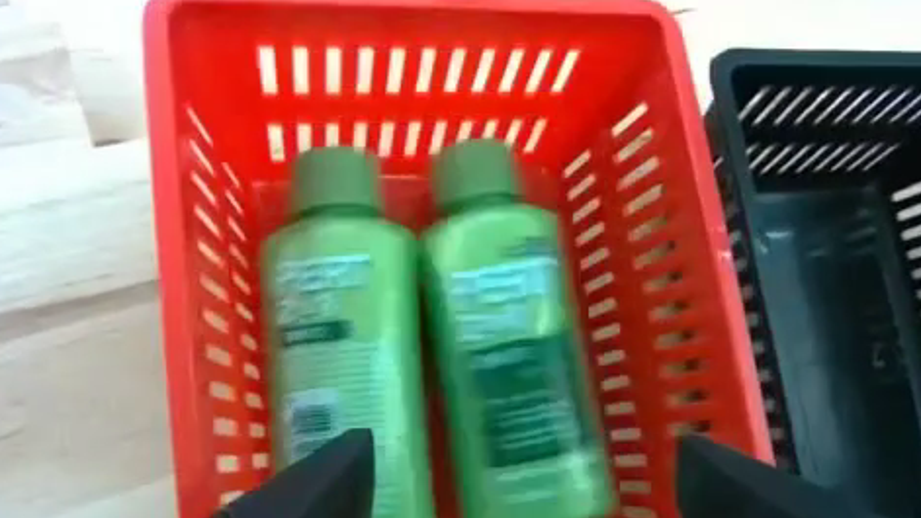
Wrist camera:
to point at the red slotted basket located at x=675, y=362 how must the gripper move in left right and up down
Give it in m. Format: JSON Use signs: + is right and down. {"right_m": 0.038, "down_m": -0.002}
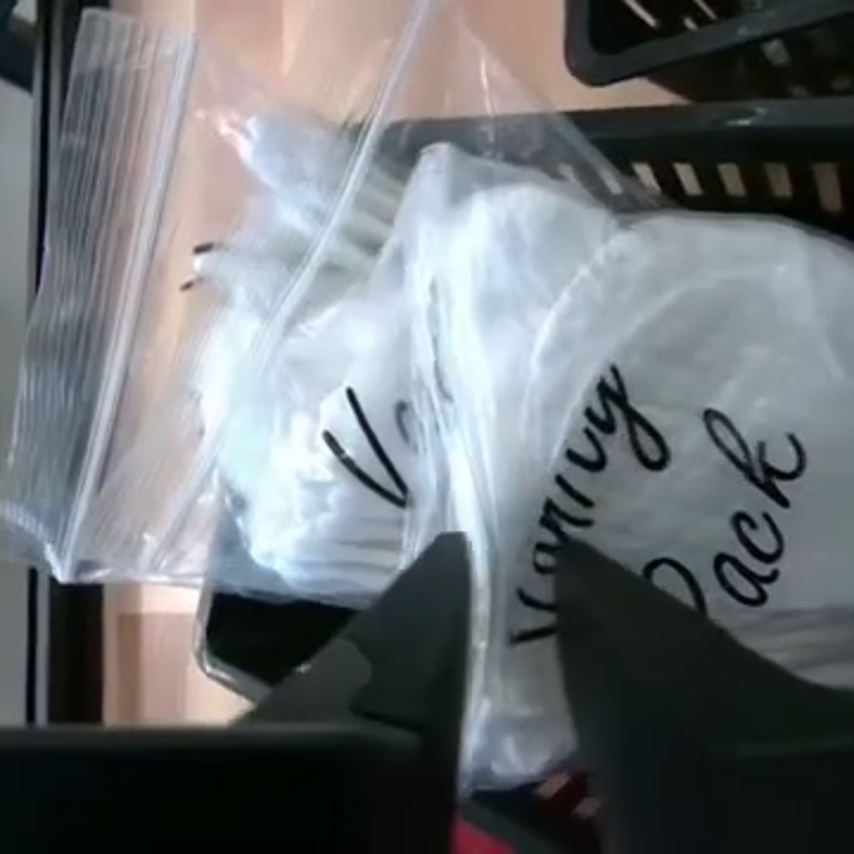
to point at the white crinkly pouches located at x=672, y=451 how must the gripper move in left right and up down
Give it in m. Format: JSON Count right and down as positive. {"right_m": 0.021, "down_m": -0.018}
